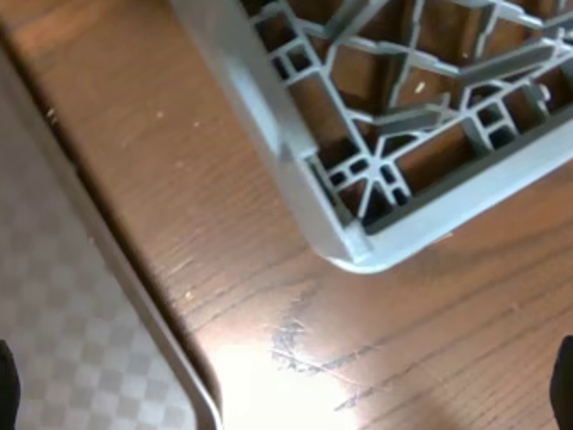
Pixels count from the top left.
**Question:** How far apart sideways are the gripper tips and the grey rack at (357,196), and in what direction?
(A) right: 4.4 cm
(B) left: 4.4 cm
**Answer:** (A) right: 4.4 cm

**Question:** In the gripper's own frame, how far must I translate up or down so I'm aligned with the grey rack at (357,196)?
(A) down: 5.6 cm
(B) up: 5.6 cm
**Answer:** (A) down: 5.6 cm

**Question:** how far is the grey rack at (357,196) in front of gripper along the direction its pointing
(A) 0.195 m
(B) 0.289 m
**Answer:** (A) 0.195 m

